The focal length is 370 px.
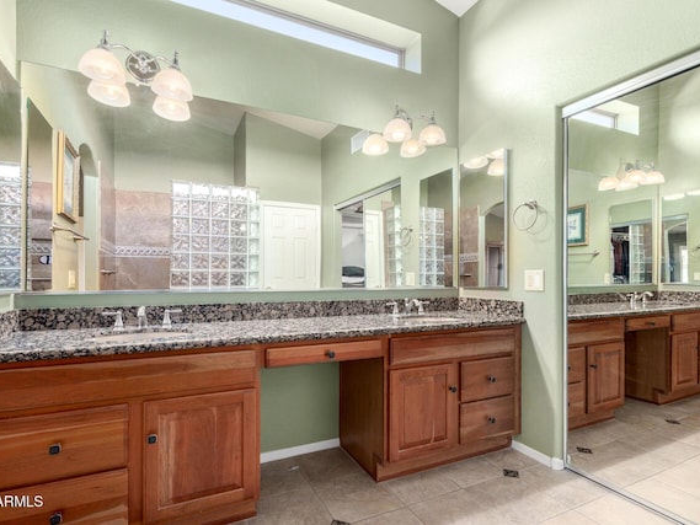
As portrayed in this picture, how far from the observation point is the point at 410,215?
8.83 ft

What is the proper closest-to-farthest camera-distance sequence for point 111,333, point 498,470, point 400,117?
1. point 111,333
2. point 498,470
3. point 400,117

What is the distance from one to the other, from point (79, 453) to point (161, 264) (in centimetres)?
92

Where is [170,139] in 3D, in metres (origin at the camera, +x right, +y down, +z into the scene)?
(-0.97, -0.67, 1.99)

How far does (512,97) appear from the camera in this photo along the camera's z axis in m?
2.36

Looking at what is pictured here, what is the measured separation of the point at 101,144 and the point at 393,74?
73.9 inches

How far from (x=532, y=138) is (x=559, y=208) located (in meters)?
0.47

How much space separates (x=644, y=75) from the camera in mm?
1740

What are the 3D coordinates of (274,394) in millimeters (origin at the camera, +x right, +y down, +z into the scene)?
(-448, 788, 2198)

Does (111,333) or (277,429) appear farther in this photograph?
(277,429)

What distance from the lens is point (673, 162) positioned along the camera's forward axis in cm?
172

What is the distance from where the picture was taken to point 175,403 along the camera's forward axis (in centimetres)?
145

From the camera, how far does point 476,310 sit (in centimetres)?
260

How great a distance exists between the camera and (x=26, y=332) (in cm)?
167

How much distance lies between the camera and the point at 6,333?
1.56m

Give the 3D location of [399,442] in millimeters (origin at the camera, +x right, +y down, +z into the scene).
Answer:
(255, 928, 1899)

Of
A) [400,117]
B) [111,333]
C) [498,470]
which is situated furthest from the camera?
[400,117]

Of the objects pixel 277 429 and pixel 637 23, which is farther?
pixel 277 429

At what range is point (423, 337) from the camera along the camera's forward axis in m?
1.96

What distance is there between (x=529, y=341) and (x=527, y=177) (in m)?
1.00

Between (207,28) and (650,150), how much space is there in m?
2.42

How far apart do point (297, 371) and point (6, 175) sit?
1.68 meters

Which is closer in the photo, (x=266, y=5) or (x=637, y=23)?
(x=637, y=23)
